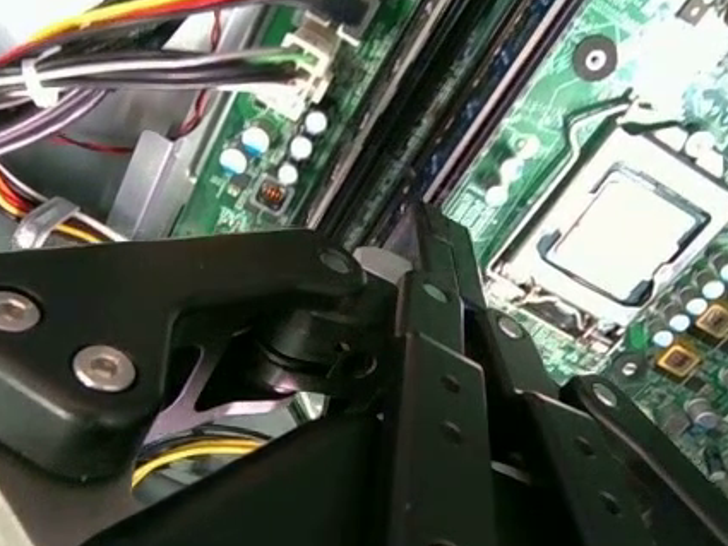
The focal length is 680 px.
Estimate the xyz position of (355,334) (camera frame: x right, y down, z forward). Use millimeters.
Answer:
(-1, 11, 115)

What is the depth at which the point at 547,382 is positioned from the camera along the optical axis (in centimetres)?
11.9

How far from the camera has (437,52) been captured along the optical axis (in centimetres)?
17.9

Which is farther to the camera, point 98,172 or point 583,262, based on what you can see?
point 98,172

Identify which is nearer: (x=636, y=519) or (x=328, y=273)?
(x=636, y=519)

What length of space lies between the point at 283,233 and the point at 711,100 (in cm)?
13.4

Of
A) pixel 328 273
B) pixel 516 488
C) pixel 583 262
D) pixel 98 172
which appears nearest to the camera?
pixel 516 488

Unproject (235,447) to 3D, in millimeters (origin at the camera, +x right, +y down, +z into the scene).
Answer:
(-42, 57, 221)

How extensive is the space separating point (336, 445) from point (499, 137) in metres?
0.133

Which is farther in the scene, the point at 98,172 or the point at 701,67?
the point at 98,172

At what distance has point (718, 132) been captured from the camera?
188mm

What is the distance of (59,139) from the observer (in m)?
0.222

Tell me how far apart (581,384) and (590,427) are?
0.077 ft

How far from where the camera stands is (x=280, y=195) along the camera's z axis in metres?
0.204

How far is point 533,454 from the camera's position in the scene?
0.094 metres

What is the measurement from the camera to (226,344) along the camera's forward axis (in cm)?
10.7

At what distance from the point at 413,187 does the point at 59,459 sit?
144 mm

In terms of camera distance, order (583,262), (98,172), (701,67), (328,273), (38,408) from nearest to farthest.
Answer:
(38,408), (328,273), (701,67), (583,262), (98,172)

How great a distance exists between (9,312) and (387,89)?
0.126 meters

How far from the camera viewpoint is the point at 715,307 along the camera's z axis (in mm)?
208

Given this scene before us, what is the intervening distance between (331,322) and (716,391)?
179 mm

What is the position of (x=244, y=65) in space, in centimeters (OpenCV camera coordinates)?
(-2.7, -4.7, 15.4)

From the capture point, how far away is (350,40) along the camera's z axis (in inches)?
6.98
